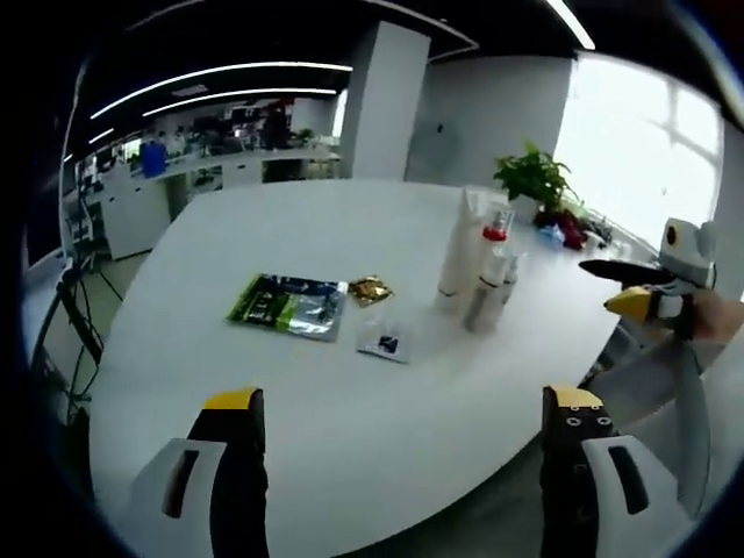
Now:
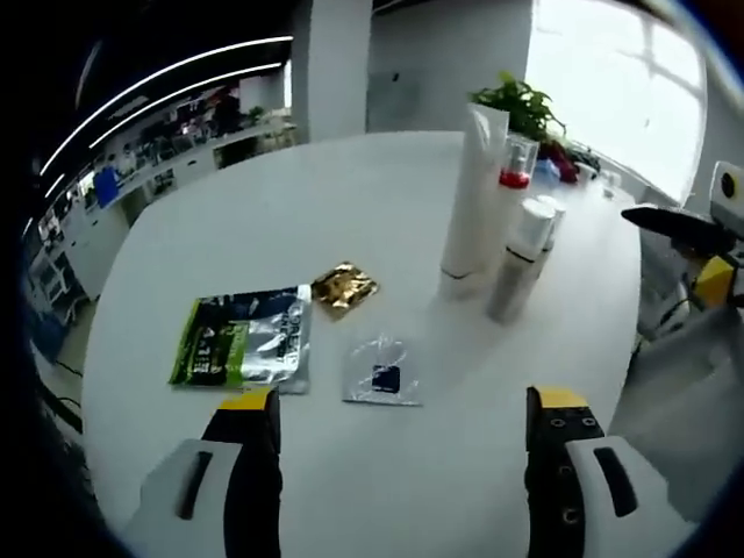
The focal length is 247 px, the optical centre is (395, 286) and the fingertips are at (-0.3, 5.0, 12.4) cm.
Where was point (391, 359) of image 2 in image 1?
[394, 335]
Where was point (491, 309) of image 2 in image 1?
[467, 318]
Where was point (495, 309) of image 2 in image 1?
[470, 317]
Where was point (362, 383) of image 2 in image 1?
[372, 343]
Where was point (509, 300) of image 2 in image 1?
[479, 312]
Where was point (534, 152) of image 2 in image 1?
[511, 218]
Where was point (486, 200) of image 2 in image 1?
[471, 245]
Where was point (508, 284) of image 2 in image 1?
[479, 301]
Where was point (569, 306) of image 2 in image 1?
[535, 331]
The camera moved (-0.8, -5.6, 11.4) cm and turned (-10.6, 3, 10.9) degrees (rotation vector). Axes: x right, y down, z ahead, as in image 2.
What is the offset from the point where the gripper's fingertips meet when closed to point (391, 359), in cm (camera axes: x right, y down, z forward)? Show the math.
In image 1: (394, 335)
Lens distortion: small
Without the rotation = (394, 335) rotated by (10.6, -3, -10.9) degrees = (386, 289)
Disparity in y = 289 - 359 = -70 px
Pixels from centre = 289 - 286 = 3 px
Depth = (focal length · move down - pixels from centre · move ahead) / disparity = (247 · (-5.6) - 3 · 11.4) / (-70) = (-1383.2 - 34.2) / (-70) = -1417.4 / (-70) = 20.2 cm
Right of the camera ≈ -0.3 cm
Down from the camera ≈ 6.1 cm
Offset = (right, down, depth) - fingertips = (-0.3, 6.1, 20.2) - (-0.3, 5.0, 12.4) = (0.0, 1.1, 7.8) cm
Is that point where the fingertips would close? no
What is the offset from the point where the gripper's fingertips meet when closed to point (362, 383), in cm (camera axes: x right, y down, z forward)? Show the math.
In image 1: (372, 343)
Lens distortion: small
Without the rotation = (372, 343) rotated by (10.6, -3, -10.9) degrees = (366, 301)
Disparity in y = 301 - 383 = -82 px
Pixels from centre = 301 - 286 = 15 px
Depth = (focal length · move down - pixels from centre · move ahead) / disparity = (247 · (-5.6) - 15 · 11.4) / (-82) = (-1383.2 - 171) / (-82) = -1554.2 / (-82) = 19.0 cm
Right of the camera ≈ -2.7 cm
Down from the camera ≈ 7.9 cm
Offset = (right, down, depth) - fingertips = (-2.7, 7.9, 19.0) - (-0.3, 5.0, 12.4) = (-2.4, 2.9, 6.6) cm
Is that point where the fingertips would close? no
